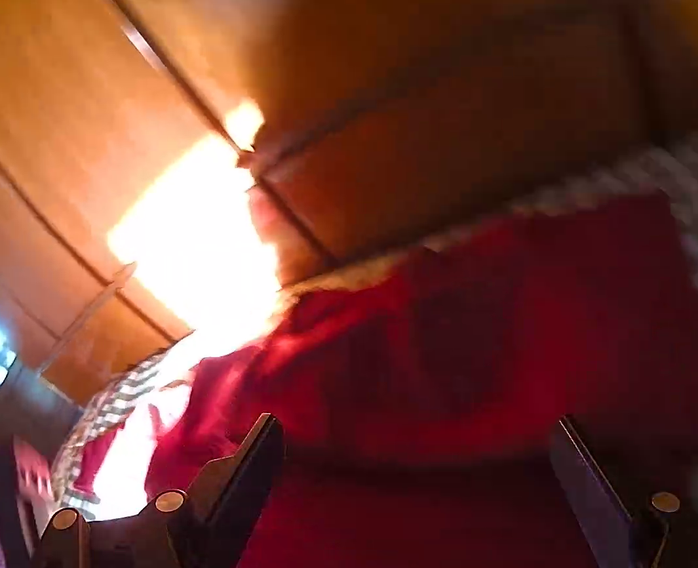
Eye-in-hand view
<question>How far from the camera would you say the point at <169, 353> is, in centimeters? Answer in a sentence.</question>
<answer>The camera sees the point at <169, 353> at a depth of 60.7 cm.</answer>
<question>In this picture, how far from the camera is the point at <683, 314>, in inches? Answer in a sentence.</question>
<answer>Along the camera's viewing axis, the point at <683, 314> is 6.4 in out.</answer>
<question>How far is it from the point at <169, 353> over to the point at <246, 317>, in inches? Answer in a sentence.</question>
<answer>Going straight from the point at <169, 353> to the point at <246, 317> covers 7.3 in.</answer>
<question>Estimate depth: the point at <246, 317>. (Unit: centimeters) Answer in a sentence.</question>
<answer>The estimated depth of the point at <246, 317> from the camera is 53.3 cm.</answer>
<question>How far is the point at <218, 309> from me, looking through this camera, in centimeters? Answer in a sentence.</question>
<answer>The depth of the point at <218, 309> is 55.3 cm.</answer>
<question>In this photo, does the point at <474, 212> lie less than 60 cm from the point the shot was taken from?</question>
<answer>yes</answer>
